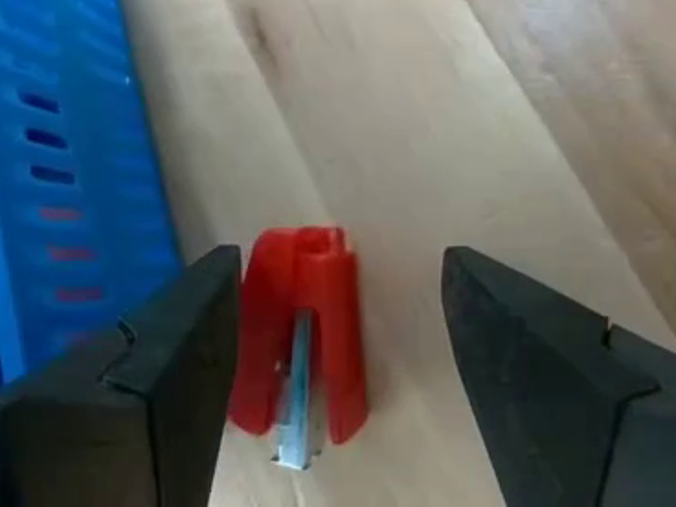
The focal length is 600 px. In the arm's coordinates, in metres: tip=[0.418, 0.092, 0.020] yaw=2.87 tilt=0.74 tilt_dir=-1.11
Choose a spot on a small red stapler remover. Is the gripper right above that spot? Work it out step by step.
Small red stapler remover: at (302, 331)
Where the gripper would land: (358, 289)
Gap right in the picture ≈ -0.009 m
Gap up in the picture ≈ -0.008 m
Picture right, in the arm's axes = (cos(yaw), sin(yaw)) = (cos(2.87), sin(2.87)) = (-0.963, 0.268)
Picture up, in the arm's axes = (-sin(yaw), cos(yaw)) = (-0.268, -0.963)
Move = gap right × picture right + gap up × picture up = -0.009 × (-0.963, 0.268) + (-0.008) × (-0.268, -0.963) = (0.011, 0.005) m
New position = tip + move = (0.418, 0.092) + (0.011, 0.005) = (0.429, 0.097) m
Distance to move = √(0.011² + 0.005²) = 0.012 m
Lined up (within 0.02 m)? 0.012 < 0.02, so yes
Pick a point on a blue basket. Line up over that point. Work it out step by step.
Blue basket: at (56, 122)
Where the gripper would land: (358, 289)
Gap right in the picture ≈ -0.043 m
Gap up in the picture ≈ 0.030 m
Picture right, in the arm's axes = (cos(yaw), sin(yaw)) = (cos(2.87), sin(2.87)) = (-0.963, 0.268)
Picture up, in the arm's axes = (-sin(yaw), cos(yaw)) = (-0.268, -0.963)
Move = gap right × picture right + gap up × picture up = -0.043 × (-0.963, 0.268) + 0.030 × (-0.268, -0.963) = (0.033, -0.040) m
New position = tip + move = (0.418, 0.092) + (0.033, -0.040) = (0.451, 0.052) m
Distance to move = √(0.033² + (-0.040)²) = 0.052 m
Already lined up (within 0.02 m)? 0.052 ≥ 0.02, so no
